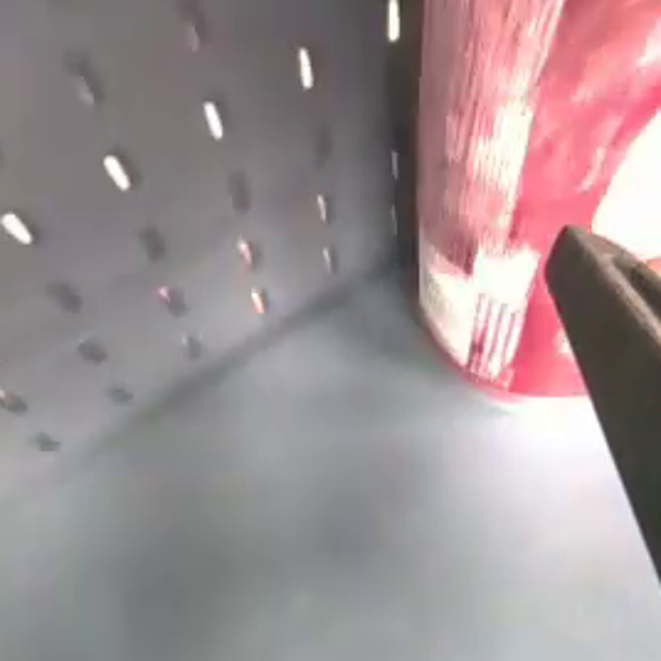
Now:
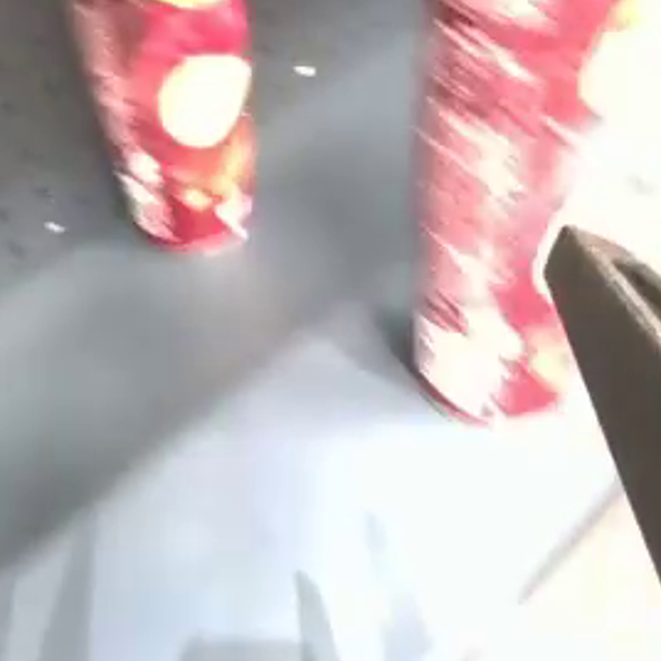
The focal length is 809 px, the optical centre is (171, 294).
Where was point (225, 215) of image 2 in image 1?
hidden
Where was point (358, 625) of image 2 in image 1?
out of view
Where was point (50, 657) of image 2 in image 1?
out of view
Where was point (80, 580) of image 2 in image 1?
out of view
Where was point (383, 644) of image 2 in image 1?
out of view
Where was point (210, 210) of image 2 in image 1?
hidden
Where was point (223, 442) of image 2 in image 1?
out of view
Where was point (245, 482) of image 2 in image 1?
out of view
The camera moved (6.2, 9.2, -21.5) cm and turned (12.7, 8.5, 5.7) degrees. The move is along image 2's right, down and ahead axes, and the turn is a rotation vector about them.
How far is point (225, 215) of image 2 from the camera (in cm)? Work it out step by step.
Same point in image 1: hidden, so can't triangulate
Depth by eye ≈ 42.8 cm
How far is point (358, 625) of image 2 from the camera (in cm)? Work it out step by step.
Same point in image 1: out of view, so can't triangulate
Depth by eye ≈ 27.0 cm
